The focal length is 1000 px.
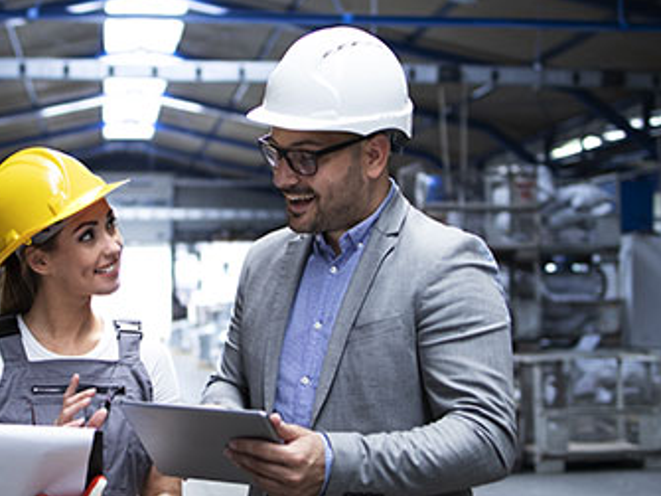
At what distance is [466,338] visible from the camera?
1882 millimetres

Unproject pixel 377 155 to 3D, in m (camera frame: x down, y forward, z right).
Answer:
(-0.19, 2.06, 0.10)

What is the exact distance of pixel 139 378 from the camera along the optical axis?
2390mm

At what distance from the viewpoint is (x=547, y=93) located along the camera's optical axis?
15.2 m

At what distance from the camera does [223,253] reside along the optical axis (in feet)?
69.5

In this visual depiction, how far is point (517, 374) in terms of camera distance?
8.70 meters

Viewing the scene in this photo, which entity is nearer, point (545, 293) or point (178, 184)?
point (545, 293)

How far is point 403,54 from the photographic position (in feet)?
44.0

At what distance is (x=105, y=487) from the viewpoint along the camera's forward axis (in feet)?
7.19

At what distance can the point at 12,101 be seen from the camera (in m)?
18.1

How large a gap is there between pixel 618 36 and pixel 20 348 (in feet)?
35.3

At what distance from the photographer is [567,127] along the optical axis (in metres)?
16.9

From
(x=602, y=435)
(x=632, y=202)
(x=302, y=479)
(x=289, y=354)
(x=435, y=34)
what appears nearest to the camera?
(x=302, y=479)

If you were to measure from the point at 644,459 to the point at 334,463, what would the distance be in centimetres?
765

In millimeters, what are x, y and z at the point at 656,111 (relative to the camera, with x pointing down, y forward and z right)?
(-1871, 14284, 4440)

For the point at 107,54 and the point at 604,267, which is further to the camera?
the point at 107,54

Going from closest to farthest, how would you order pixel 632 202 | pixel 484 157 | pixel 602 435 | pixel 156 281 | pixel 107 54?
pixel 602 435, pixel 632 202, pixel 107 54, pixel 484 157, pixel 156 281

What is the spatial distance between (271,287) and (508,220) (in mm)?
6999

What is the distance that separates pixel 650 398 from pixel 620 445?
0.48 metres

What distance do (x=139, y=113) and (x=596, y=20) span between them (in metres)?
12.4

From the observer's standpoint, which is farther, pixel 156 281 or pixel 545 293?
pixel 156 281

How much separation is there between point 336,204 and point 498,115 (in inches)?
604

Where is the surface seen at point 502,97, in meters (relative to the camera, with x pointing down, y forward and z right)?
(-2.29, 15.60, 2.60)
